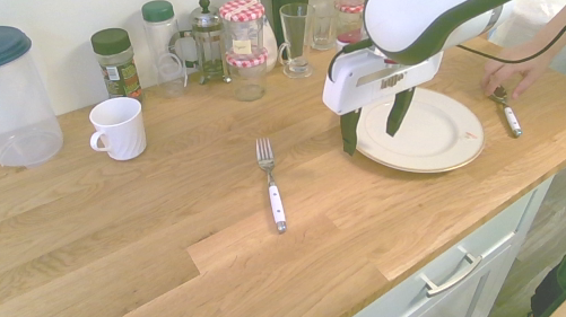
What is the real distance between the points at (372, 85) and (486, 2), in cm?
25.0
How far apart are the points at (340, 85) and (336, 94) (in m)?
0.015
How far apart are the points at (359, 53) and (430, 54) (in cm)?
16.0
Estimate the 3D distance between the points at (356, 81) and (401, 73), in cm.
8.3
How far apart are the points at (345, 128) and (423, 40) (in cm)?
26.8
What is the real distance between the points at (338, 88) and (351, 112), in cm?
6.4
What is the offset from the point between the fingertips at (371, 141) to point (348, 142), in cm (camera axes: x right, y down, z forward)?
-4.1, 0.0, -3.5
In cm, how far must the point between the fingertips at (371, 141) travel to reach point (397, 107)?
6.8
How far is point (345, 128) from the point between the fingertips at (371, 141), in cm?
7.1
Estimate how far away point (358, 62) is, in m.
0.568
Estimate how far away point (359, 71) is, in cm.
57.5
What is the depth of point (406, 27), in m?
0.416
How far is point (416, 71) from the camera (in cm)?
64.4
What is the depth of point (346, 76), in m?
0.567
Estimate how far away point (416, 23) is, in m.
0.409
